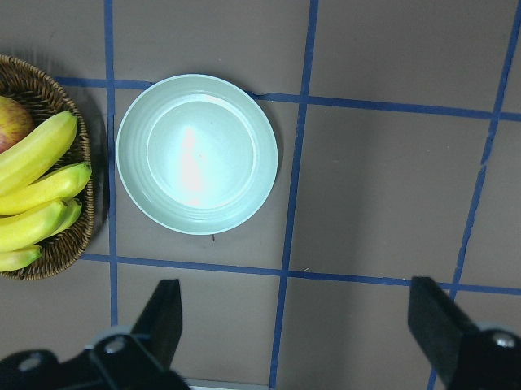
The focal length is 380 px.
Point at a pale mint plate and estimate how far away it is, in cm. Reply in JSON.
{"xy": [196, 145], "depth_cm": 47.7}
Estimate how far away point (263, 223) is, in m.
0.51
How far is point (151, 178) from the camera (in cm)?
48.3
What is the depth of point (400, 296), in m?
0.54
